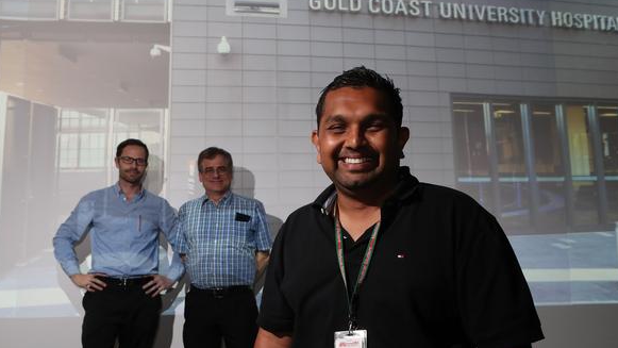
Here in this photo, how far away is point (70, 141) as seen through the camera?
2732mm

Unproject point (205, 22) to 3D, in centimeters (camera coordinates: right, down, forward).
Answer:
(-75, -109, 292)

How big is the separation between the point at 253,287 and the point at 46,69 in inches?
81.2

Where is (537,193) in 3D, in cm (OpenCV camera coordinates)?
(180, 15, 318)

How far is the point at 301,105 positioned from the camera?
2994 millimetres

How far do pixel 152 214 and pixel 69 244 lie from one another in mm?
516

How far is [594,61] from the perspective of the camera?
3.41 metres

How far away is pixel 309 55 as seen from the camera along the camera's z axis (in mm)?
3033

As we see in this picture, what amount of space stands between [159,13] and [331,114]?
254 cm

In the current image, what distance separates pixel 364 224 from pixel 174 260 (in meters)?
1.95

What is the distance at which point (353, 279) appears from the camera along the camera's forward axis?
818 millimetres

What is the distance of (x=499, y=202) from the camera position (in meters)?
3.13

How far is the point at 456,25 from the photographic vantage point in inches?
127

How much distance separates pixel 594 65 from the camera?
3.41 metres

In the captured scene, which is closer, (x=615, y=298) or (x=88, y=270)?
(x=88, y=270)

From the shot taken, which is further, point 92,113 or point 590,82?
point 590,82

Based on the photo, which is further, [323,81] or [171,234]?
[323,81]

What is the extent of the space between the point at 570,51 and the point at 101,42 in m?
3.67

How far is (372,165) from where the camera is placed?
821 millimetres

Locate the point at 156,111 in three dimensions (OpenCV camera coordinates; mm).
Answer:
(-1070, -440, 2825)

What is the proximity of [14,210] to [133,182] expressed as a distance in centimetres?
91
